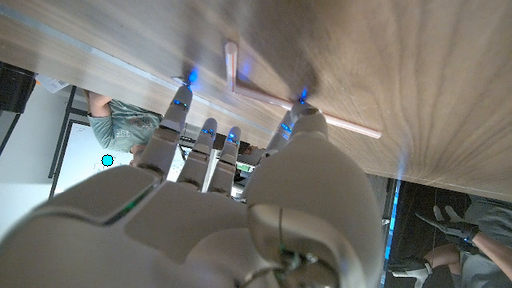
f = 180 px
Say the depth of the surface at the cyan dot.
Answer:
159 cm.
